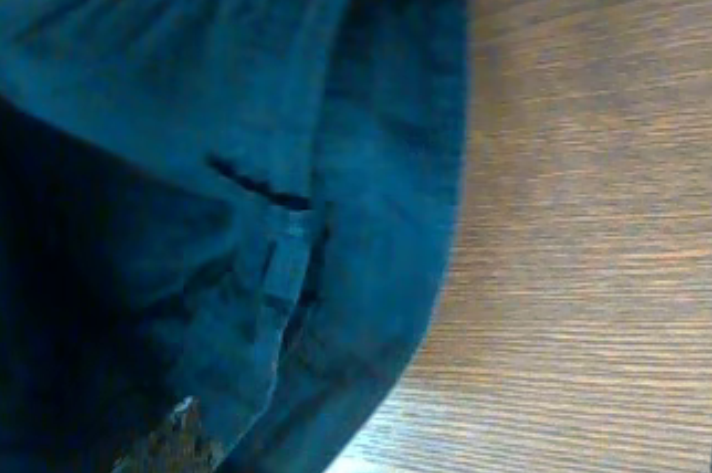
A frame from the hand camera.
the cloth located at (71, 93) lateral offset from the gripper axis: 11.9 centimetres to the left
